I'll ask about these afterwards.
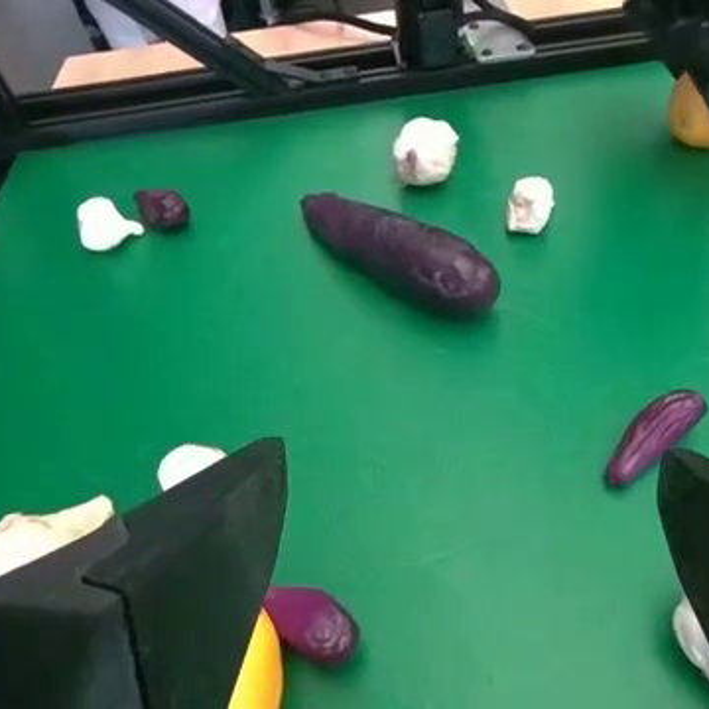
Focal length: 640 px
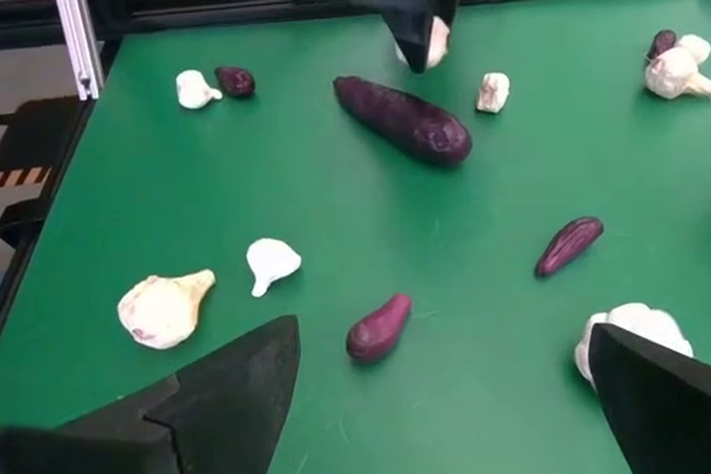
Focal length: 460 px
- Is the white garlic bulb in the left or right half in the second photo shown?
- Right.
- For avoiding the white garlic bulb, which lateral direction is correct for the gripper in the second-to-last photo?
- Left.
